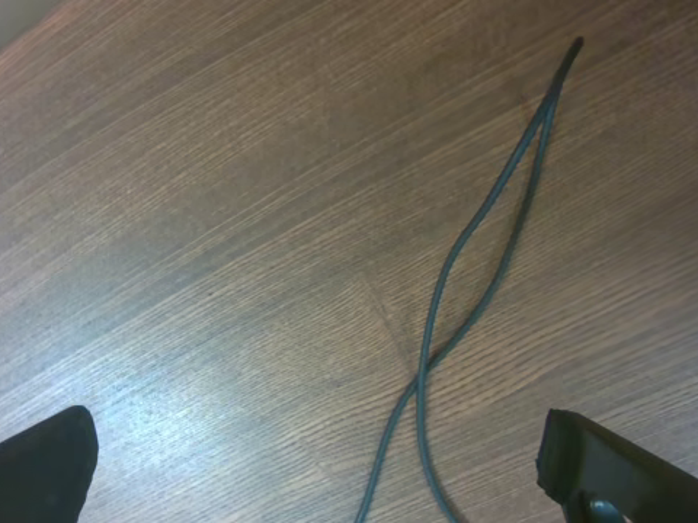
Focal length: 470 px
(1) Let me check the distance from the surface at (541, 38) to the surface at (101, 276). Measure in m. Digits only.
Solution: 0.317
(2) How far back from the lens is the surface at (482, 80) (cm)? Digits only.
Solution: 28.1
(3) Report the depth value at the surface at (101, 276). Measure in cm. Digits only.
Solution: 31.4
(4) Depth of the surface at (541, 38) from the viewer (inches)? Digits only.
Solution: 10.9
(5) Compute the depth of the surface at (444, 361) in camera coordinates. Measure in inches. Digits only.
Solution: 10.8
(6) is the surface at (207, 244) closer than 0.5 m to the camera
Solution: Yep
